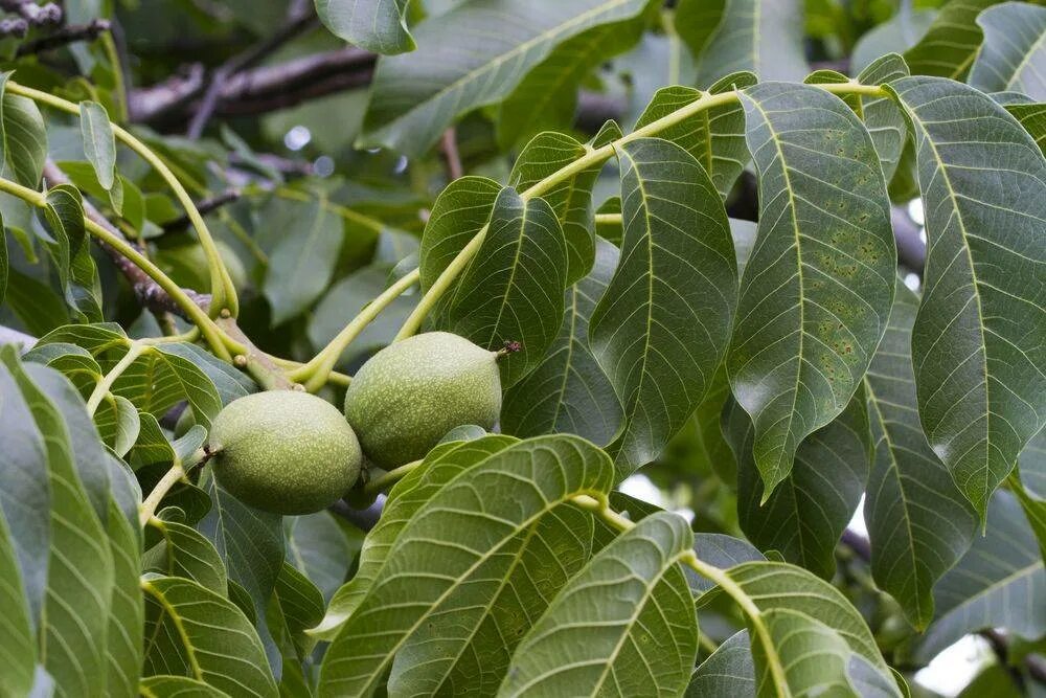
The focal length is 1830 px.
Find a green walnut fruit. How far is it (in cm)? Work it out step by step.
Pixel: (285, 451)
Edge pixels: (209, 437), (359, 467)
Apparent size = √((359 − 209)² + (467 − 437)²) = 153 px
Physical size ≈ 4.5 cm
Depth = focal length × physical size / apparent size = 1830 × 4.5 / 153 = 53.8 cm
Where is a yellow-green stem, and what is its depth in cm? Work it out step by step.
Pixel: (596, 160)
Edge pixels: (400, 332), (877, 85)
Apparent size = √((877 − 400)² + (332 − 85)²) = 537 px
Physical size ≈ 17.3 cm
Depth = focal length × physical size / apparent size = 1830 × 17.3 / 537 = 59.0 cm
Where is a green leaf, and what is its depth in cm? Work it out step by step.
Pixel: (809, 269)
Edge pixels: (765, 498), (821, 90)
Apparent size = √((821 − 765)² + (498 − 90)²) = 412 px
Physical size ≈ 12.3 cm
Depth = focal length × physical size / apparent size = 1830 × 12.3 / 412 = 54.6 cm
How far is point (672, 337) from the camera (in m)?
0.561
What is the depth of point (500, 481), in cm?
47.6
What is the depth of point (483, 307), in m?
0.587
